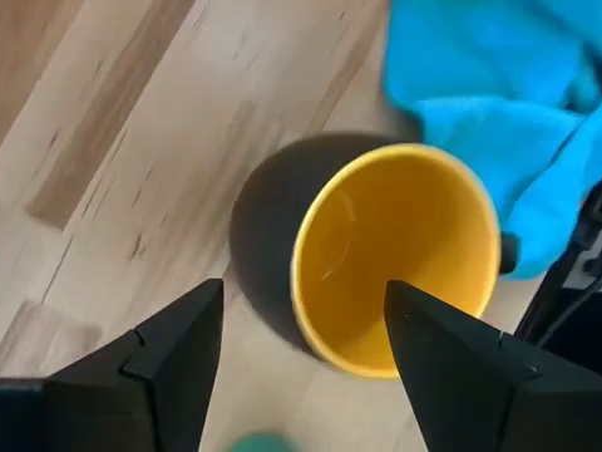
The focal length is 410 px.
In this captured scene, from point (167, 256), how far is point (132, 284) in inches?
0.98

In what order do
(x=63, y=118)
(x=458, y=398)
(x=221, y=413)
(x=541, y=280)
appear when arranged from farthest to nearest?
1. (x=541, y=280)
2. (x=221, y=413)
3. (x=63, y=118)
4. (x=458, y=398)

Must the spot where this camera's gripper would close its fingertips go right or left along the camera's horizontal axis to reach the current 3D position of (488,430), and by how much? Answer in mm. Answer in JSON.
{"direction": "right", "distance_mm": 27}

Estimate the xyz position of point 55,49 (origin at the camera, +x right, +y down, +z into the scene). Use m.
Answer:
(-0.124, -0.089, 0.196)

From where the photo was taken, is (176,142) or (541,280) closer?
(176,142)

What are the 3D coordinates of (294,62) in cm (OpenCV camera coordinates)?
(-0.4, -9.7, 24.2)

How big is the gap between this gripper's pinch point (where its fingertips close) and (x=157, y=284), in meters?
0.148

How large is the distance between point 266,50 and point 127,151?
0.098 m

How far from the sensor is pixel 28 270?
0.204 metres

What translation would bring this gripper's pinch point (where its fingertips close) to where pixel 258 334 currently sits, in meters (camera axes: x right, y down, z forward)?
(-0.030, 0.049, 0.148)

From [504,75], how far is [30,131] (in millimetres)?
280

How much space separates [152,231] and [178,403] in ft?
0.563

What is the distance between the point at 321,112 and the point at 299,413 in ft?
0.655

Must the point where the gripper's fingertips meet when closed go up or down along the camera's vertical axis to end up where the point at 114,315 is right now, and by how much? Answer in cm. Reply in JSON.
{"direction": "down", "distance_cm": 3.1}

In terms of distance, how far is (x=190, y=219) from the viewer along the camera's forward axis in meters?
0.231

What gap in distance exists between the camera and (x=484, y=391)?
0.068 m

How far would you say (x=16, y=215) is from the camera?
198 mm

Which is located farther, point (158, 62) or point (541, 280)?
point (541, 280)

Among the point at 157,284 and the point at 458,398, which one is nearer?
the point at 458,398

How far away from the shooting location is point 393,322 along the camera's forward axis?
0.336ft

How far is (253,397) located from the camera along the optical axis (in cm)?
26.2

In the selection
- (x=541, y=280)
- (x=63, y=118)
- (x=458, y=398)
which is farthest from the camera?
(x=541, y=280)

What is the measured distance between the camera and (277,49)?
0.237m

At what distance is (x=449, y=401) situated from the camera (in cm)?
7.8

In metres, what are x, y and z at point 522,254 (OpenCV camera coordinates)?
(0.151, 0.019, 0.287)

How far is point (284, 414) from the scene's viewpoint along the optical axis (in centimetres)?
27.2

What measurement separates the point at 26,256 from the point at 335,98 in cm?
19.7
